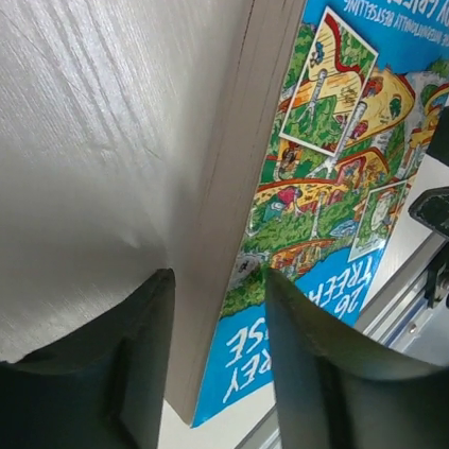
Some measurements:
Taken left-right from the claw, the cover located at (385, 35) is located 58 mm to the right.
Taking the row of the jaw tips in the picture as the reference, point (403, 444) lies below it.
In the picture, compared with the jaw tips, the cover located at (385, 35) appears higher.
